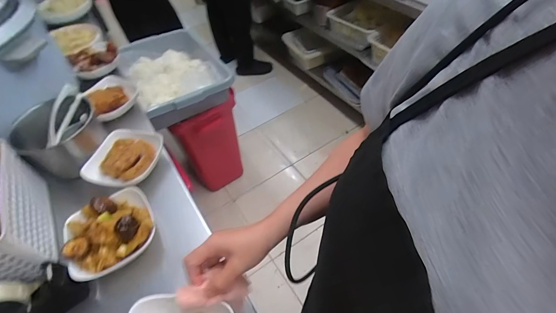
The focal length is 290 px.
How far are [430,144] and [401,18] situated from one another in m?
1.433

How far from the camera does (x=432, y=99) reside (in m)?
0.200

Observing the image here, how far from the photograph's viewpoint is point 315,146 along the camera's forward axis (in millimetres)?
1774

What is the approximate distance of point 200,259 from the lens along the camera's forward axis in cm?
34.5

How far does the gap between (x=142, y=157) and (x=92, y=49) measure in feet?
1.802

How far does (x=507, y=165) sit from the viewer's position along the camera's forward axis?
154mm

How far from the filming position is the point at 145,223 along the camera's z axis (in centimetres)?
51.6

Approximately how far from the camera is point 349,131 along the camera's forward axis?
6.055 ft

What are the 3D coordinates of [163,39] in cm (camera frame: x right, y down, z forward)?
(-58.2, -59.1, 145.5)

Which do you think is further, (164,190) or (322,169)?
(164,190)

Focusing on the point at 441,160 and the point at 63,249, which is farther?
the point at 63,249

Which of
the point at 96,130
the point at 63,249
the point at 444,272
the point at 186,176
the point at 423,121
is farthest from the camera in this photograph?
the point at 186,176

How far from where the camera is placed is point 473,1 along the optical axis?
0.643ft

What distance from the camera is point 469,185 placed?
0.164m

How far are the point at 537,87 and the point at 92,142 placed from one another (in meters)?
0.759

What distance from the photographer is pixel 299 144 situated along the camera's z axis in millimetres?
1791

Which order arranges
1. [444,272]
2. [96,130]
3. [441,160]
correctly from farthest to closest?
[96,130]
[441,160]
[444,272]

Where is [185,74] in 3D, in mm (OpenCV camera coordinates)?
(-375, -331, 1166)

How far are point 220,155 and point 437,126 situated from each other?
4.237 ft

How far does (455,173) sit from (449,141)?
22 millimetres

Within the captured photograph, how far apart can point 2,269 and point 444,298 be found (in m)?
0.613

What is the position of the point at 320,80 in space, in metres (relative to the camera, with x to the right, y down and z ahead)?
(0.265, -0.475, 1.788)

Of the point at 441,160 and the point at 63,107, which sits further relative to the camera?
the point at 63,107
